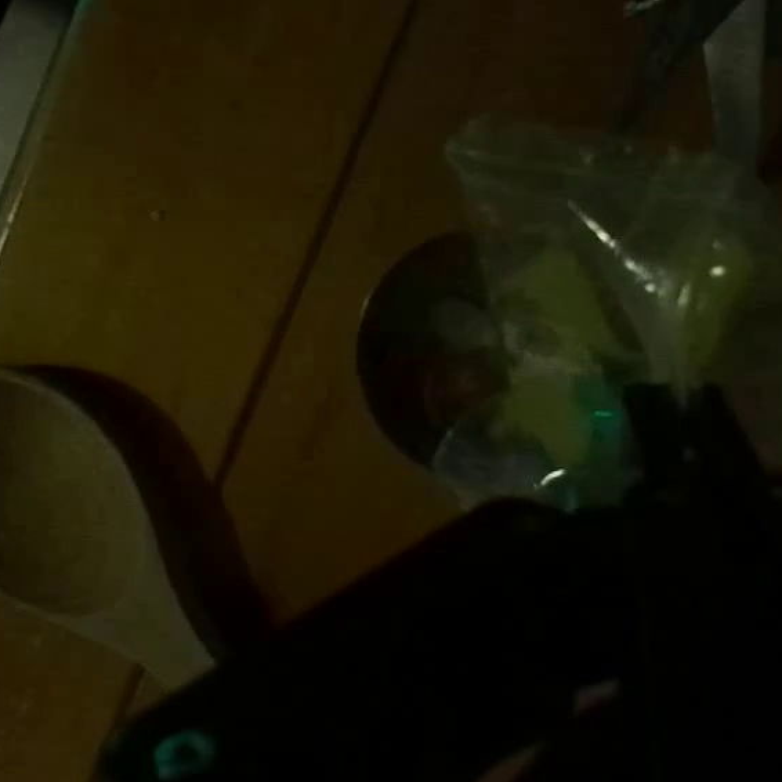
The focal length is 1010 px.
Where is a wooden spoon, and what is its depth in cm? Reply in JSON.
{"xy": [21, 474], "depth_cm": 27.7}
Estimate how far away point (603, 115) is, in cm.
26.4
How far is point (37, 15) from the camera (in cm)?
116.0
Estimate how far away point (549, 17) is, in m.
0.26
